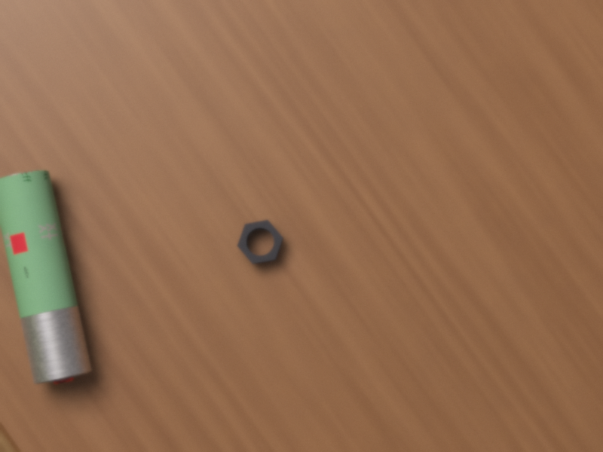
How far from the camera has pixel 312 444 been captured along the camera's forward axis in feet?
1.69

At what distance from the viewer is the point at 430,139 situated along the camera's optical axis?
518 millimetres

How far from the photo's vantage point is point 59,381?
1.651ft

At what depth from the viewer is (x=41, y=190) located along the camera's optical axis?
503 millimetres

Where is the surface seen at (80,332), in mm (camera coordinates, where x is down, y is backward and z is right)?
(33, -504, -69)

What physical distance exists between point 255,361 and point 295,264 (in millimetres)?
34

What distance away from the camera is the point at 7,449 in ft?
4.12

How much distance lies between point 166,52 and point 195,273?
0.07 m

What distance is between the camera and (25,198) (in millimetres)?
500

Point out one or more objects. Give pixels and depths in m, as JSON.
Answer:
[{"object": "battery", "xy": [41, 278], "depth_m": 0.499}]

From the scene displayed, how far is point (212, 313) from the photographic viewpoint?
1.693ft

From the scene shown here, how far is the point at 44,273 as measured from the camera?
19.65 inches

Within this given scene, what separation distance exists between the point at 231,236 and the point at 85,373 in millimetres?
63

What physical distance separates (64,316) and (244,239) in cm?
6.1

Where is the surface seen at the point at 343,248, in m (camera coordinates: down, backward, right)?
(0.007, -0.517, 0.013)
